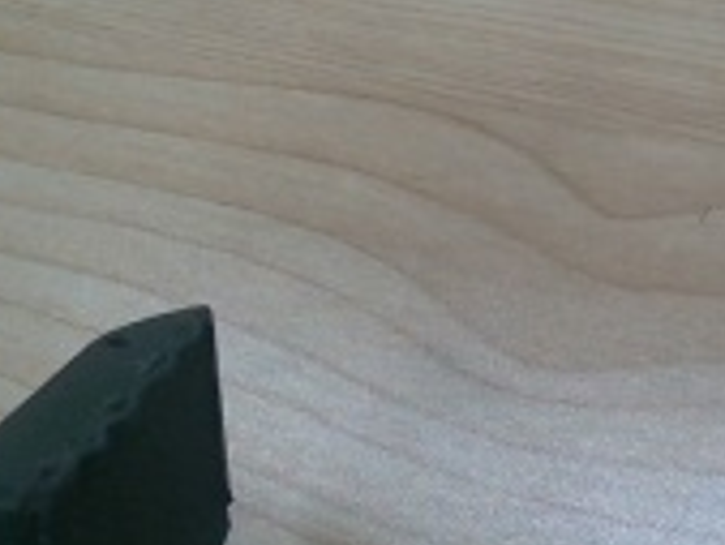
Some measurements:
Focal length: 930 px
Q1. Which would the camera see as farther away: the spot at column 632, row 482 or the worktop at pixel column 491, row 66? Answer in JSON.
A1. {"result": "worktop at pixel column 491, row 66"}

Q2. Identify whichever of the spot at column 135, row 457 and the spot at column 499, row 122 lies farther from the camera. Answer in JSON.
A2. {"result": "spot at column 499, row 122"}

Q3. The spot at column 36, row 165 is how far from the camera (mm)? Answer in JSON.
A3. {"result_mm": 161}

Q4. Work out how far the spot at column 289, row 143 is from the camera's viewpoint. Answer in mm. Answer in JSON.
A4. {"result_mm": 149}

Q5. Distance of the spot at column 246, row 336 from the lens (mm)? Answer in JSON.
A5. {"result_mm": 131}

